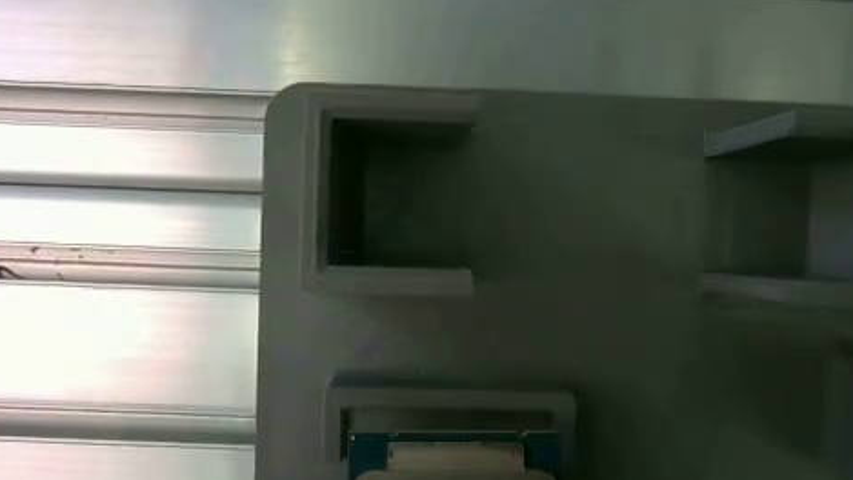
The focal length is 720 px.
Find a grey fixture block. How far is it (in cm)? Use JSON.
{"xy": [832, 202], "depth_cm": 16.6}
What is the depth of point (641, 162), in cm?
17.4
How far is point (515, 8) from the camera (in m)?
0.178
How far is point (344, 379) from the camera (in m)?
0.174
